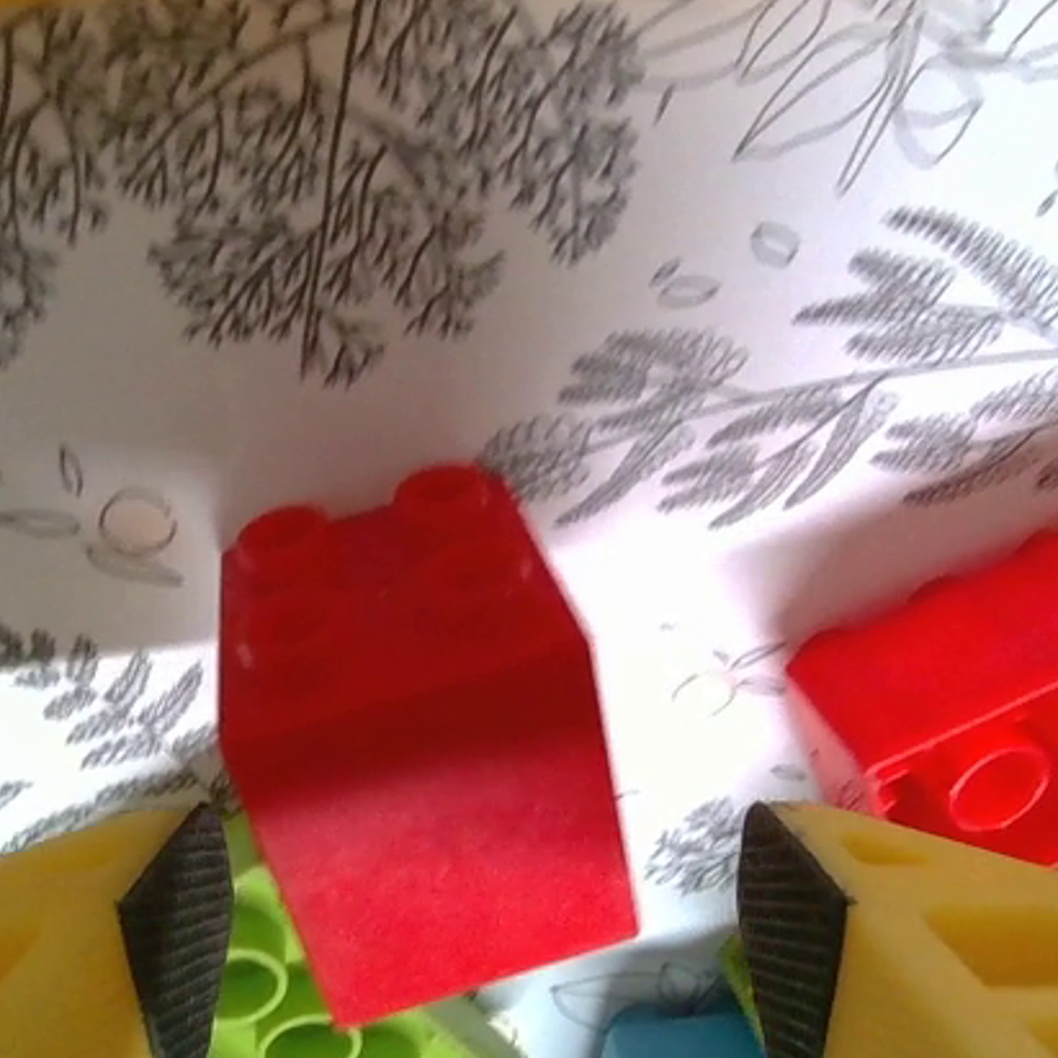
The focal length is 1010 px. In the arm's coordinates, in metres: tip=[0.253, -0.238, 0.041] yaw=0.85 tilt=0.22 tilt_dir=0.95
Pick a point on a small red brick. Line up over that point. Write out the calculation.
Small red brick: at (418, 755)
Going straight down, the gripper lands at: (483, 849)
Error right in the image ≈ -0.007 m
Error up in the image ≈ 0.017 m
Image right, in the arm's axes = (cos(yaw), sin(yaw)) = (cos(0.85), sin(0.85)) = (0.660, 0.751)
Image up, in the arm's axes = (-sin(yaw), cos(yaw)) = (-0.751, 0.660)
Move = error right × image right + error up × image up = -0.007 × (0.660, 0.751) + 0.017 × (-0.751, 0.660) = (-0.017, 0.006) m
Goal = tip + move = (0.253, -0.238) + (-0.017, 0.006) = (0.236, -0.232) m
Length of the move = √((-0.017)² + 0.006²) = 0.018 m
Already lined up (within 0.02 m)? 0.018 < 0.02, so yes
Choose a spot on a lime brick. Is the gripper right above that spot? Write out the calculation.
Lime brick: at (302, 1036)
Going straight down, the gripper lands at: (483, 849)
Error right in the image ≈ -0.020 m
Error up in the image ≈ -0.048 m
Image right, in the arm's axes = (cos(yaw), sin(yaw)) = (cos(0.85), sin(0.85)) = (0.660, 0.751)
Image up, in the arm's axes = (-sin(yaw), cos(yaw)) = (-0.751, 0.660)
Move = error right × image right + error up × image up = -0.020 × (0.660, 0.751) + (-0.048) × (-0.751, 0.660) = (0.023, -0.047) m
Goal = tip + move = (0.253, -0.238) + (0.023, -0.047) = (0.276, -0.285) m
Length of the move = √(0.023² + (-0.047)²) = 0.052 m
Lined up (within 0.02 m)? 0.052 ≥ 0.02, so no
